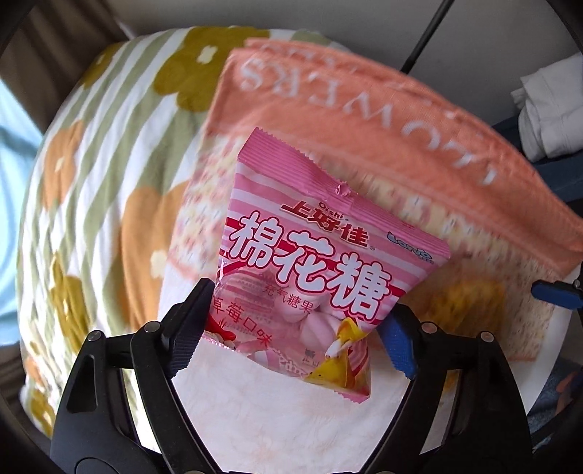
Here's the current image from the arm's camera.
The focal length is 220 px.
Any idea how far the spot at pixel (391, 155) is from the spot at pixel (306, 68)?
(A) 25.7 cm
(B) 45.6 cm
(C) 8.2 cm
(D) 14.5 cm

C

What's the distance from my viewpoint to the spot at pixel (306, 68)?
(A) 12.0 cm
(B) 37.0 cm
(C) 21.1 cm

A

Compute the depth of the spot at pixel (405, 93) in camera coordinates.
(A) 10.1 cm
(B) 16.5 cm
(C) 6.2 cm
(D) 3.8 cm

A

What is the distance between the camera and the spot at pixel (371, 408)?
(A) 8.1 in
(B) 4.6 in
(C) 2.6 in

B

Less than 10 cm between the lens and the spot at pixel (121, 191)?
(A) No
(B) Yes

A

